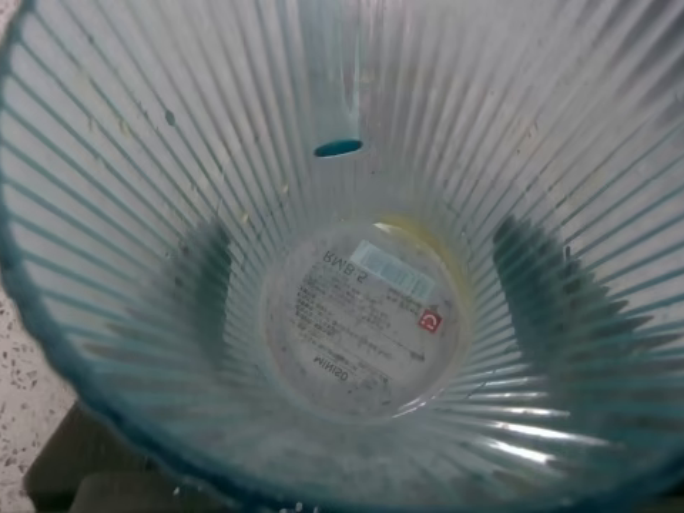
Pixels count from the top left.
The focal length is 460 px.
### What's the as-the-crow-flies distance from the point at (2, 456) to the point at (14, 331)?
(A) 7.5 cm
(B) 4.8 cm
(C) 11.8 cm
B

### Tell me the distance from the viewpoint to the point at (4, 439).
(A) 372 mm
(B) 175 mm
B

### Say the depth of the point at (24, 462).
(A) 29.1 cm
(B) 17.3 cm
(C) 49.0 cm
B

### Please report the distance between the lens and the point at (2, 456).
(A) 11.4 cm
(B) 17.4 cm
B

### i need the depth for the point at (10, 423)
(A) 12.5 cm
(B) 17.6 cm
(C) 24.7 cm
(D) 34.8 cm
B

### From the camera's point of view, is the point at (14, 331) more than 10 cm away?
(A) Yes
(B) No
A

